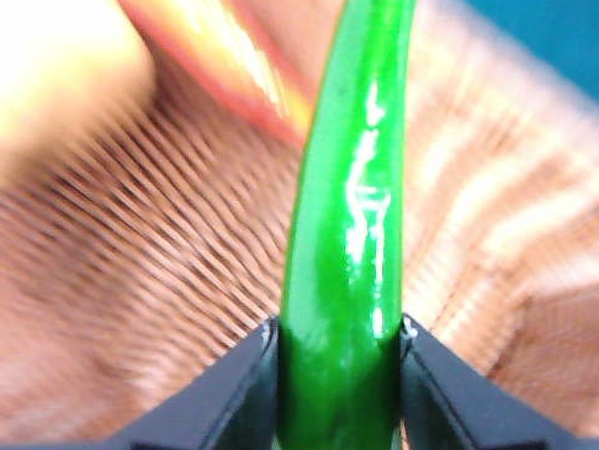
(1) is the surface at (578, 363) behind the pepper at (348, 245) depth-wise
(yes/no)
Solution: yes
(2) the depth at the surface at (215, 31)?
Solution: 21.6 centimeters
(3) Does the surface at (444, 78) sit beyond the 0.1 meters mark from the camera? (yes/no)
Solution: yes
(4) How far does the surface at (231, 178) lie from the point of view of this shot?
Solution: 24.9 centimeters
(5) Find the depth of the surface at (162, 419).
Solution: 8.7 centimeters
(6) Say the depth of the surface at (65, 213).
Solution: 25.3 centimeters
